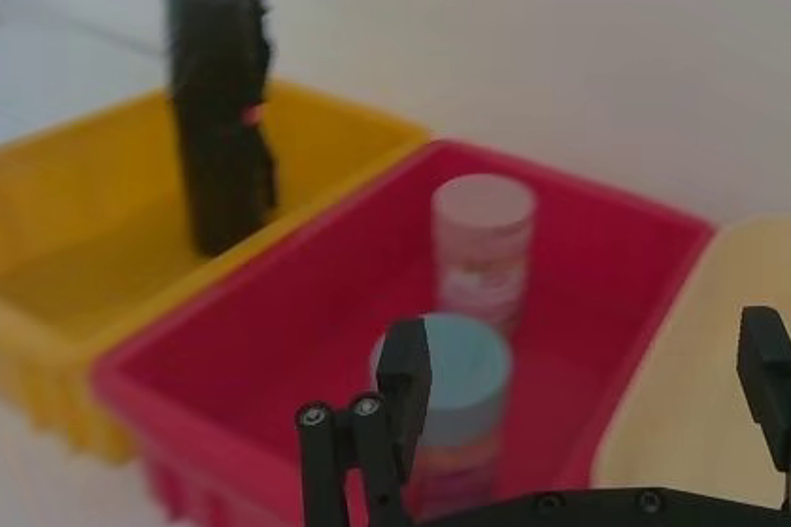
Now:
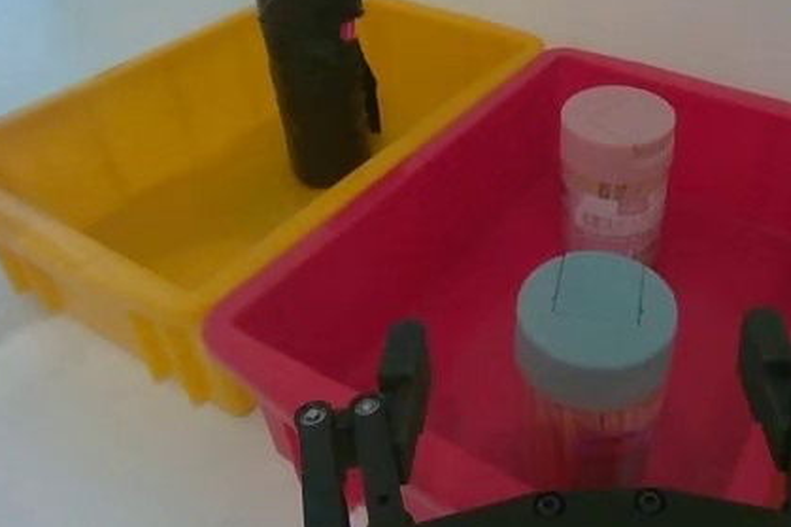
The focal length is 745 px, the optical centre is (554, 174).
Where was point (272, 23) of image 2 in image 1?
[182, 105]
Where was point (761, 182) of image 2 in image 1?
[612, 263]
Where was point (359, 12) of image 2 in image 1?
[262, 100]
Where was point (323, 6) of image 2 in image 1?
[229, 93]
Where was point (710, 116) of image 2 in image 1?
[566, 203]
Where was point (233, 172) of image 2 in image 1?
[131, 239]
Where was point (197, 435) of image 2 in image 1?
[73, 480]
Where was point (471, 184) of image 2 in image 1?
[353, 256]
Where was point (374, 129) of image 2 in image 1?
[269, 204]
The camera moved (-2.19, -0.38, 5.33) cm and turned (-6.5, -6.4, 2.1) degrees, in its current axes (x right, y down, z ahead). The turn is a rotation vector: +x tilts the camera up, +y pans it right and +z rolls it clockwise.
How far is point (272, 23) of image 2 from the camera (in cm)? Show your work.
Match in image 1: (182, 105)
Lens distortion: small
With the camera's turn undone = (182, 105) rotated by (6.5, 6.4, -2.1) degrees = (272, 36)
Disparity in y = 36 − 23 = 13 px
Pixels from centre = 36 − 174 = -138 px
Depth = (focal length × move down − pixels from centre × move ahead) / disparity = (745 × (-0.38) − (-138) × 5.33) / 13 = (-283.1 − (-735.54)) / 13 = 452.44 / 13 = 34.8 cm
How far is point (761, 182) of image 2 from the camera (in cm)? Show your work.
Match in image 1: (612, 263)
Lens distortion: small
With the camera's turn undone = (612, 263) rotated by (6.5, 6.4, -2.1) degrees = (698, 175)
Disparity in x = 698 − 761 = -63 px
Pixels from centre = 698 − 554 = 144 px
Depth = (focal length × move right − pixels from centre × move ahead) / disparity = (745 × (-2.19) − 144 × 5.33) / (-63) = (-1631.55 − 767.52) / (-63) = -2399.07 / (-63) = 38.1 cm
